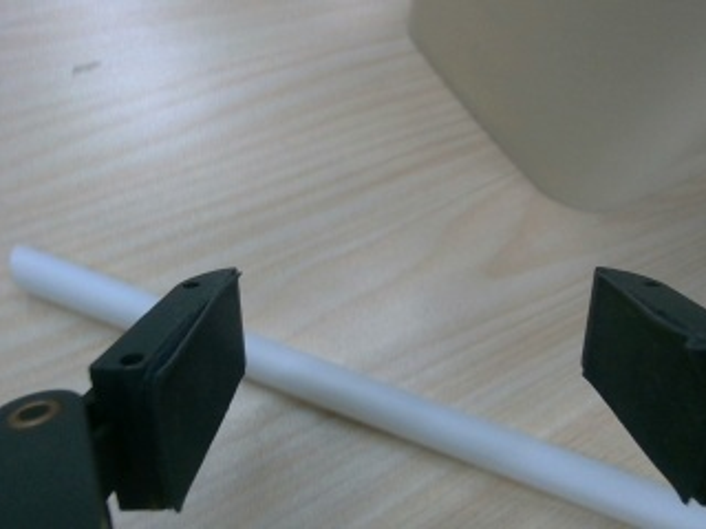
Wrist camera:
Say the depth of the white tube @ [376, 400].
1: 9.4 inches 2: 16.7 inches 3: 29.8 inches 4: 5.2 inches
4
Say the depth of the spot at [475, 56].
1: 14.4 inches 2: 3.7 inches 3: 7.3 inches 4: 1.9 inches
3
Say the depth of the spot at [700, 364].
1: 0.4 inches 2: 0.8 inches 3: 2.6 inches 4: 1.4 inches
3
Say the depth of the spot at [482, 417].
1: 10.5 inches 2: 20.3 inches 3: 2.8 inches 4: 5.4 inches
4
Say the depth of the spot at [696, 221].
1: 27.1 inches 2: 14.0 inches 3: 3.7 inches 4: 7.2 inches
4
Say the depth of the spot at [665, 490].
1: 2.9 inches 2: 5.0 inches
2
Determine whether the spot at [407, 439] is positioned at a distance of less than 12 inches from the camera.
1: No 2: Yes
2
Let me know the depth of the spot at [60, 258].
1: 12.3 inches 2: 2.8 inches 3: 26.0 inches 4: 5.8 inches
4
